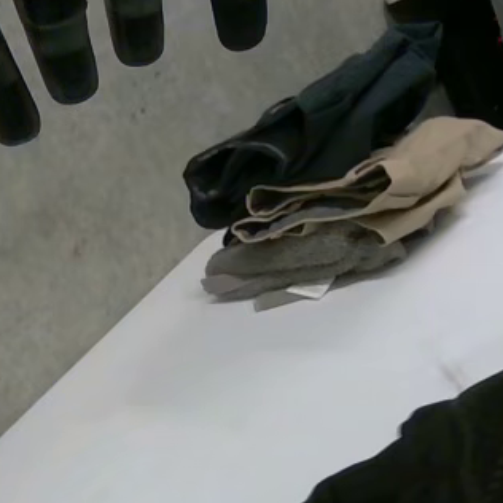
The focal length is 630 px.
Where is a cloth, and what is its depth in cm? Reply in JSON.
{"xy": [357, 110], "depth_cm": 53.0}
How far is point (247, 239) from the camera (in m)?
0.604
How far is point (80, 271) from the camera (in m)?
0.790
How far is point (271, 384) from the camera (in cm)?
48.3
